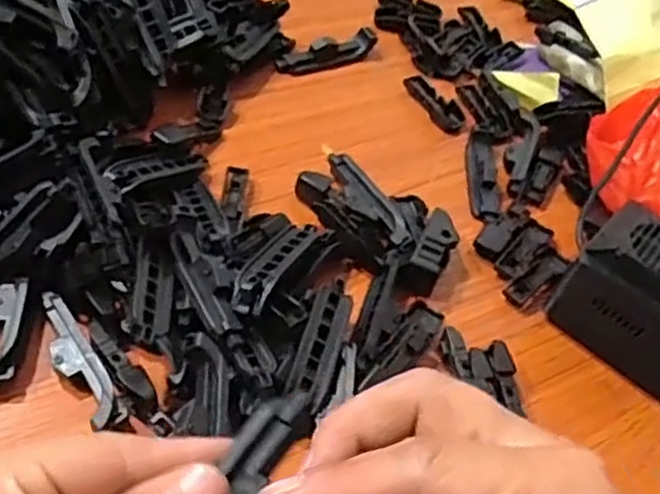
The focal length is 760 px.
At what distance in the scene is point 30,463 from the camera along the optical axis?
18.1cm

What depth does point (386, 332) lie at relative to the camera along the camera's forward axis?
36.7 centimetres

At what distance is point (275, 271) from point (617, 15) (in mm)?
299

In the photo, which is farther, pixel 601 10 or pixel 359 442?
pixel 601 10

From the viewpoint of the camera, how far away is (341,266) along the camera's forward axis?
15.99 inches

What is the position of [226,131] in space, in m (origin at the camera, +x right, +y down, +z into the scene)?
(-0.063, -0.070, 0.456)

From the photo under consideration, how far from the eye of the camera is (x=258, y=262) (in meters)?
0.354

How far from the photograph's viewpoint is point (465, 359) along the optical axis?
1.176 ft

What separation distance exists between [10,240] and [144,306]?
70 millimetres

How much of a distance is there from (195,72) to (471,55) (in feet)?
0.677

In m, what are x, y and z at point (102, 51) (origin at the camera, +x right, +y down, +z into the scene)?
(-0.123, -0.106, 0.406)

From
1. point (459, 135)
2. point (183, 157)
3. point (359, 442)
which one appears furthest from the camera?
point (459, 135)

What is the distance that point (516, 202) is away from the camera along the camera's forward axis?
0.453 m

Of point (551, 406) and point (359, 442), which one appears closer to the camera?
point (359, 442)

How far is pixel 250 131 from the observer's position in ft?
1.521

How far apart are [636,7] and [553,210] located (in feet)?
0.468

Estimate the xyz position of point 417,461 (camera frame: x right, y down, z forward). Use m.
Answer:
(0.021, 0.051, 0.179)

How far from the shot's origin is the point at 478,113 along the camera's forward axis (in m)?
0.503

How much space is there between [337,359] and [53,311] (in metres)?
0.129

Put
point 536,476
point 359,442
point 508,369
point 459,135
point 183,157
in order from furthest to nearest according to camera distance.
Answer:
point 459,135 → point 183,157 → point 508,369 → point 359,442 → point 536,476

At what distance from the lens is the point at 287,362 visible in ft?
1.086

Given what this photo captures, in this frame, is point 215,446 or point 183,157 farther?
point 183,157

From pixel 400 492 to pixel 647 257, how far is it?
0.779 feet
